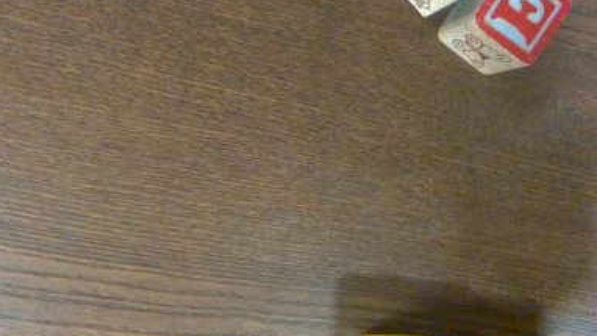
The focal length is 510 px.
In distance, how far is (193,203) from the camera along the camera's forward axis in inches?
8.39

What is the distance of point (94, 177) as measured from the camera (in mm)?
205

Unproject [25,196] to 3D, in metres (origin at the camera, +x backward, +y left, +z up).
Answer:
(-0.200, 0.113, -0.012)

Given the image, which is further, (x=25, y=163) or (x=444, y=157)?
(x=444, y=157)

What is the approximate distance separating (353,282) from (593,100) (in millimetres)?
136

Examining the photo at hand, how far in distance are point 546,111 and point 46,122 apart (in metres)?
0.218

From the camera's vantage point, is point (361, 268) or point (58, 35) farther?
point (361, 268)

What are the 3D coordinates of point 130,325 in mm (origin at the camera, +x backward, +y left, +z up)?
(-211, 73, -68)

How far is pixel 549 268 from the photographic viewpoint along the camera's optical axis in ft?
0.801

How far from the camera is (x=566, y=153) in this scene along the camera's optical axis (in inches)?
9.53

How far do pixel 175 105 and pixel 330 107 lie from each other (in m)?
0.066

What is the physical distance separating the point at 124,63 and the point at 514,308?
0.677 ft

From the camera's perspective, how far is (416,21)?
0.226 meters

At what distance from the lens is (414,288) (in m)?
0.233

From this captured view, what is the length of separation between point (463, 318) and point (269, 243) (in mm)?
97

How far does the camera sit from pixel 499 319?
24.1cm

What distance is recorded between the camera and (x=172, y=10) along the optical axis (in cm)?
20.7

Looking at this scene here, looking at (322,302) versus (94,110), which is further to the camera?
(322,302)

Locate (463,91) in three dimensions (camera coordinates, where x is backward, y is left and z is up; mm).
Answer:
(-232, -72, 33)

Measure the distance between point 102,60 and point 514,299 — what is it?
21.2cm

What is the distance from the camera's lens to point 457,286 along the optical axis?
9.32 inches
